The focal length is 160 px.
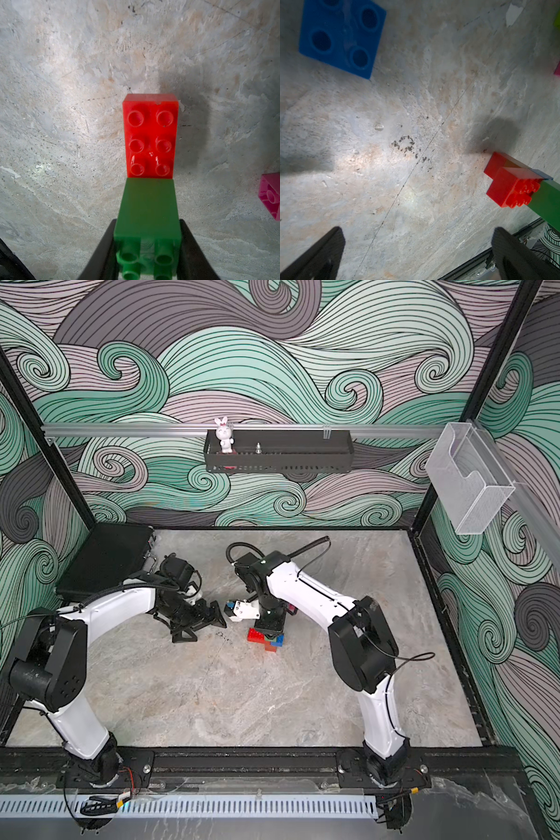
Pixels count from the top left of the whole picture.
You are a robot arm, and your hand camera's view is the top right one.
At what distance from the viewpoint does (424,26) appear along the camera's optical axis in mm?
106

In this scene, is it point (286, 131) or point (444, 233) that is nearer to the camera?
point (286, 131)

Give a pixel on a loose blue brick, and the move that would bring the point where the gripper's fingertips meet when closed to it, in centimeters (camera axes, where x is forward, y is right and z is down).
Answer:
(342, 36), offset (-2.2, -3.5, -9.7)

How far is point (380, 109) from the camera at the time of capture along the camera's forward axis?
0.114m

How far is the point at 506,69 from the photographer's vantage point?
160 mm

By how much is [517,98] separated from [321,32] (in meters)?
0.201

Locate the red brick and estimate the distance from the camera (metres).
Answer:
(509, 187), 0.156 metres

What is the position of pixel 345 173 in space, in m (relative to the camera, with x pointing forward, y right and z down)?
(0.120, -0.058, 0.024)

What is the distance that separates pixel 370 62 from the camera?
8.2 centimetres

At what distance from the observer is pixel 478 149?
19.3 centimetres

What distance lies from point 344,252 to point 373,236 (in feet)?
0.100

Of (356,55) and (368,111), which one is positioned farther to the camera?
(368,111)

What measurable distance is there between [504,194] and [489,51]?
12.8 cm

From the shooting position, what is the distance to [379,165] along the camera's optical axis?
13.3 centimetres

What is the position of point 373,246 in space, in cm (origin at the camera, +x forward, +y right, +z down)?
(17.1, -5.1, 11.0)

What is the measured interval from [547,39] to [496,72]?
0.077 meters

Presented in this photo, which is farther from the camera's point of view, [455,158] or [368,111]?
[455,158]

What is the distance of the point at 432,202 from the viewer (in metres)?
0.191

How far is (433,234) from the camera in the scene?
223 mm
